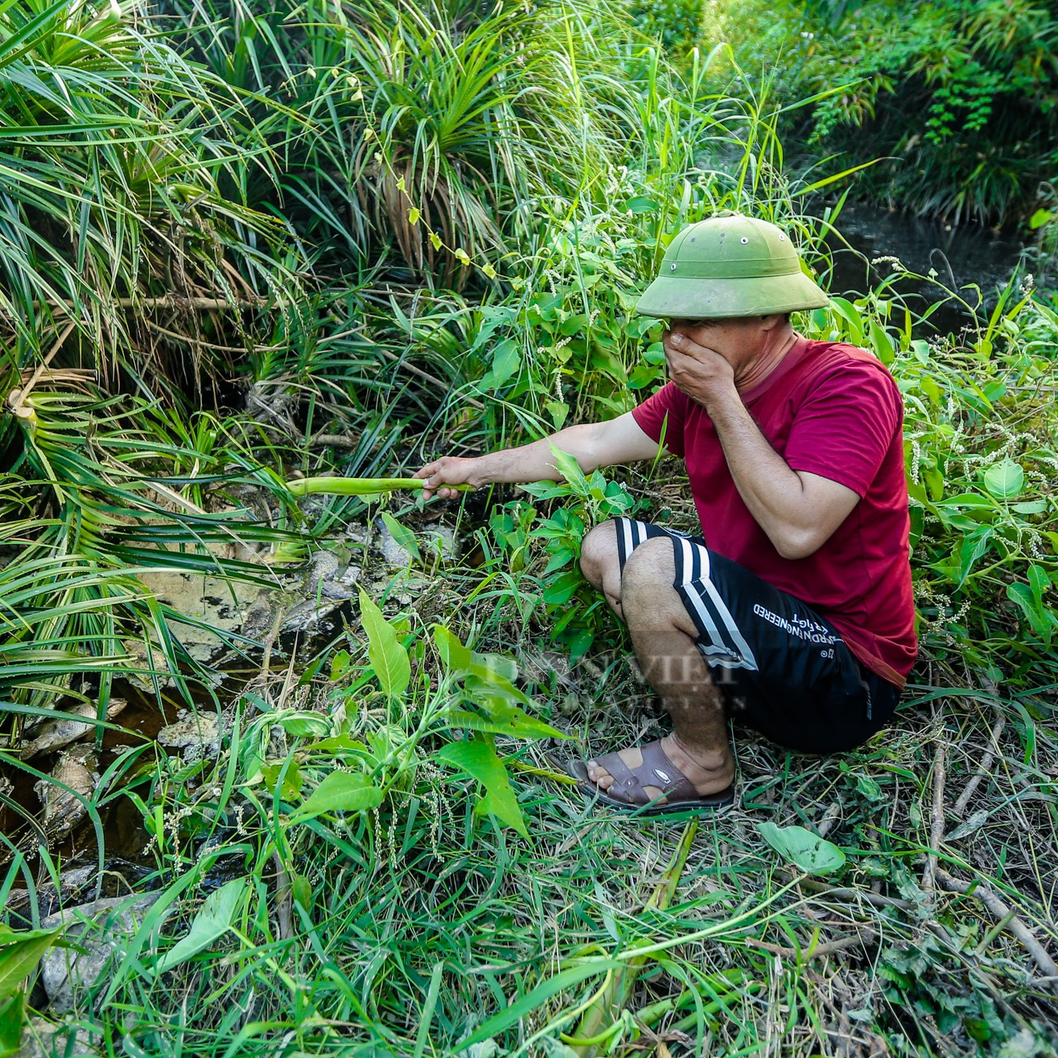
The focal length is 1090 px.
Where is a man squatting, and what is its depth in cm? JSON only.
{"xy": [757, 520], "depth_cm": 165.7}
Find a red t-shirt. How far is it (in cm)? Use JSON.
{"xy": [828, 444], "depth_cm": 158.2}
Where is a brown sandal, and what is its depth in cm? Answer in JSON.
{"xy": [643, 779], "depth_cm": 176.1}
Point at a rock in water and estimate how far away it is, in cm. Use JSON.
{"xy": [89, 949], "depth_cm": 151.0}
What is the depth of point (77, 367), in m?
2.246
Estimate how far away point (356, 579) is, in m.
2.255
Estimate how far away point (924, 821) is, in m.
1.688
